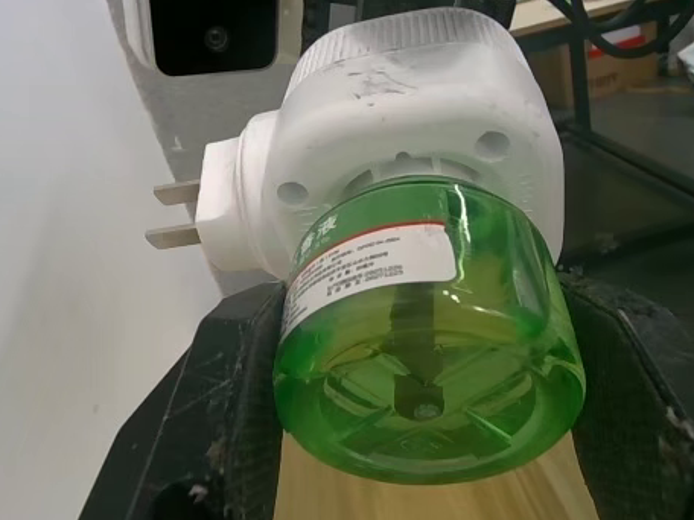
The z-distance from the camera to the bottle at (422, 339) is three inches.
The bottle at (422, 339) lies at a distance from the point at (372, 60) of about two inches.
Of the point at (372, 60) and the point at (413, 236), the camera is farther from the point at (372, 60).
The point at (428, 414) has a depth from the camera of three inches.
